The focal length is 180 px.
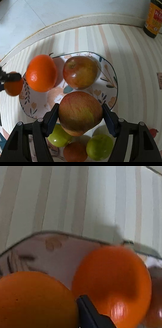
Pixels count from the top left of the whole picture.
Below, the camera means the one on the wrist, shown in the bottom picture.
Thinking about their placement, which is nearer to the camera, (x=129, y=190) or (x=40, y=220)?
(x=40, y=220)

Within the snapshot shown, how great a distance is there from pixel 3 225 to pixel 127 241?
0.521ft

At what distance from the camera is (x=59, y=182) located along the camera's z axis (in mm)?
203

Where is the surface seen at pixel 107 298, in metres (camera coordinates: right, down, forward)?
(0.022, 0.039, 0.138)

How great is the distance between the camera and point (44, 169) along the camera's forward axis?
196 mm

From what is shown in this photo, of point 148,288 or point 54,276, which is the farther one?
point 54,276

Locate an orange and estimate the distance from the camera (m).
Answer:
(27, 319), 0.087 m

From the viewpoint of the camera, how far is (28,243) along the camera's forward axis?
0.519 feet

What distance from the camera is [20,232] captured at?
0.18 meters

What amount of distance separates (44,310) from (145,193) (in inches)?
9.62

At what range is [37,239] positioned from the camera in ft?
0.53

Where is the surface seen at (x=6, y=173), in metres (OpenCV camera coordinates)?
(-0.076, -0.081, 0.175)

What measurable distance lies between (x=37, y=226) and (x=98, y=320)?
4.91 inches

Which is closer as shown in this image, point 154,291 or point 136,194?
point 154,291

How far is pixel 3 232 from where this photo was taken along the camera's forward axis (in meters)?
0.17

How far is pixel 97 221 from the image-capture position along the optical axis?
0.22 metres

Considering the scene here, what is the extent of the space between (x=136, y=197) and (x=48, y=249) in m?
0.16

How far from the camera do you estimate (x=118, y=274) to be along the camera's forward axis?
14.3cm
